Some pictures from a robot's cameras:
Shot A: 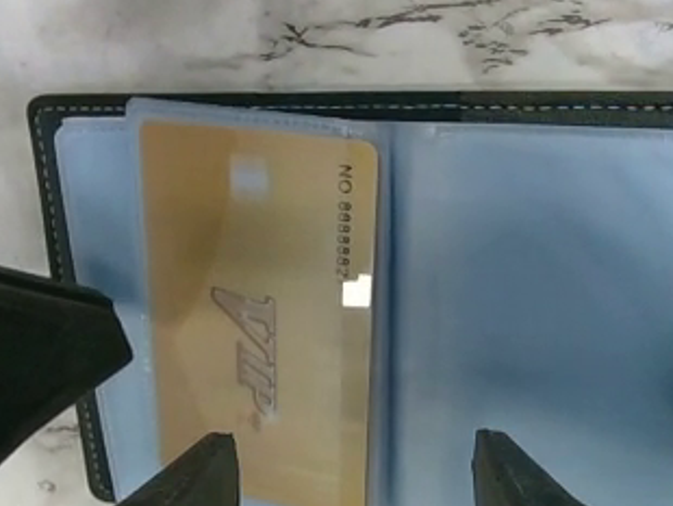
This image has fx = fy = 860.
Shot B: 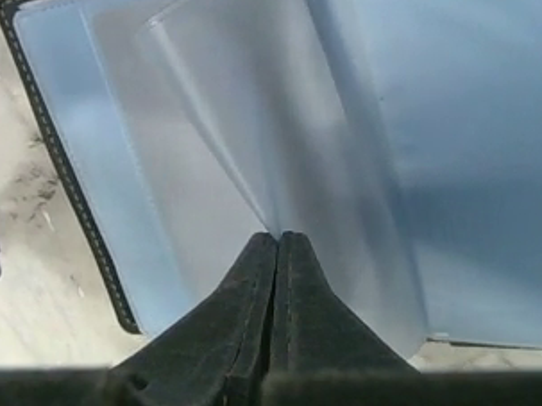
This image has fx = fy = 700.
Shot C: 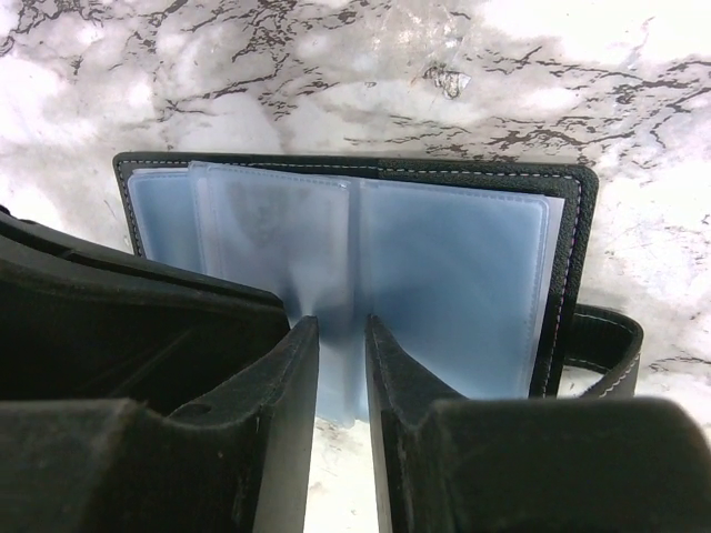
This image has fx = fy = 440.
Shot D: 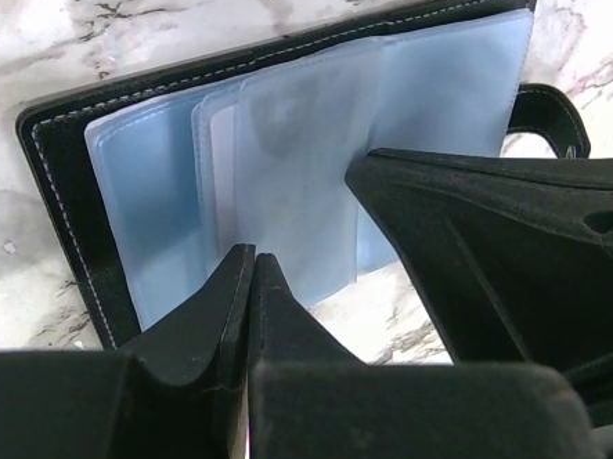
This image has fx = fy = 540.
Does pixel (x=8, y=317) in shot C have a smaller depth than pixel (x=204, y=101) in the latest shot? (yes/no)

yes

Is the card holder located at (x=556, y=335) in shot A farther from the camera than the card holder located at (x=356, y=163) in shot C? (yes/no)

yes

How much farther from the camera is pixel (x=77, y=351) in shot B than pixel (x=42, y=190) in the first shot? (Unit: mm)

40

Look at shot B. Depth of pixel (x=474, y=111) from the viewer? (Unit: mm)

138

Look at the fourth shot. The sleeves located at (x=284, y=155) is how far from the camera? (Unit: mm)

152

